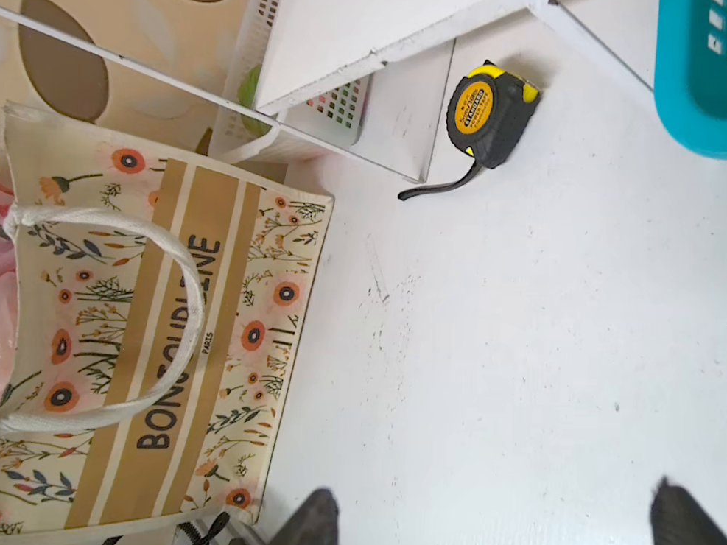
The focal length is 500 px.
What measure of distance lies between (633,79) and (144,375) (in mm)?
544

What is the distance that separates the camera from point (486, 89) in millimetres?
370

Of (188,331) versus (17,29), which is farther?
(17,29)

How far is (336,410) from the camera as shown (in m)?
0.537

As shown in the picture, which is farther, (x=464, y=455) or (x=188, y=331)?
(x=188, y=331)

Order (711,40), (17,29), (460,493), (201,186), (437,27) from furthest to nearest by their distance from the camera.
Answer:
(17,29), (201,186), (460,493), (437,27), (711,40)

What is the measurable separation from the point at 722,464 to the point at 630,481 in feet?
0.171

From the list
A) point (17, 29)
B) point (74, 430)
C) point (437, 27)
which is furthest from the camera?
point (17, 29)

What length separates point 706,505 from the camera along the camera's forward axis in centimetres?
21.4

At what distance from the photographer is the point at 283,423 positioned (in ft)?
2.077

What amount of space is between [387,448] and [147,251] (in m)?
0.311

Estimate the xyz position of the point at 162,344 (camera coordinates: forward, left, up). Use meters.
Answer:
(0.590, 0.194, -0.066)

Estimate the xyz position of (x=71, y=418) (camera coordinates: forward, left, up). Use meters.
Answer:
(0.548, 0.250, -0.121)

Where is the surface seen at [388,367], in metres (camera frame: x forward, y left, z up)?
(0.471, -0.028, -0.080)

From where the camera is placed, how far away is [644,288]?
10.22 inches

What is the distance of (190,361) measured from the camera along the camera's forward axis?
0.596 meters

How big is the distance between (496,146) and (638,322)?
0.170 meters

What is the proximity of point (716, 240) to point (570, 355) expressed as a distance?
0.111 metres

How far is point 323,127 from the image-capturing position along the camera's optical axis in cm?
58.3

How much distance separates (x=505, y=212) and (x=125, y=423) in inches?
16.78

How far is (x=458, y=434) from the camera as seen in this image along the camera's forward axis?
0.375 meters

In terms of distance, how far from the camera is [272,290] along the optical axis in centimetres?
63.6

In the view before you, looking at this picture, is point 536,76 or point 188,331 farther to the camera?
point 188,331
